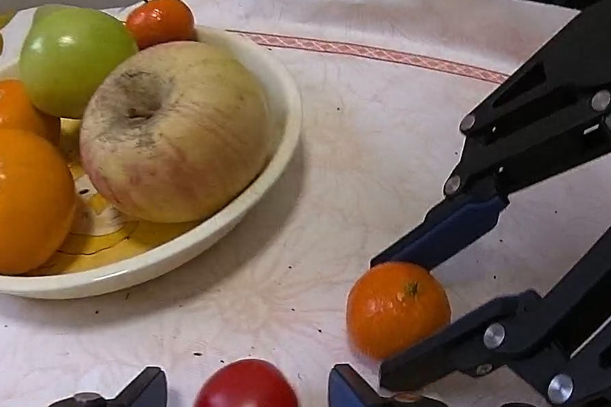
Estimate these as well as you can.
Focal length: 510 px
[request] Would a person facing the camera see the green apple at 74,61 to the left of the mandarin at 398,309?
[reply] no
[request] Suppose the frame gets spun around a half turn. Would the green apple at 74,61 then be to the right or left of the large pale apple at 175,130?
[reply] right
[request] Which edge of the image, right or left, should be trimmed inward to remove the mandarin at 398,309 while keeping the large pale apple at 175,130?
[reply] right
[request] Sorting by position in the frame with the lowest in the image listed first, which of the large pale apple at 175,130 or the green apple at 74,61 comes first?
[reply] the large pale apple
